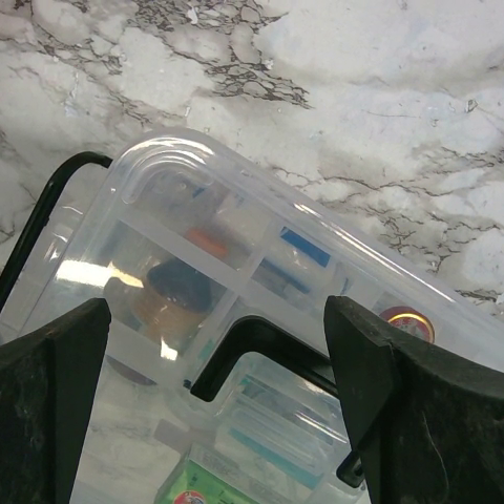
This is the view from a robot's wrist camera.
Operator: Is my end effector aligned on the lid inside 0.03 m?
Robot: Yes.
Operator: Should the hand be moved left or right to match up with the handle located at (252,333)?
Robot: Right.
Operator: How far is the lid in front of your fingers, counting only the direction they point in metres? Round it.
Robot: Around 0.02 m.
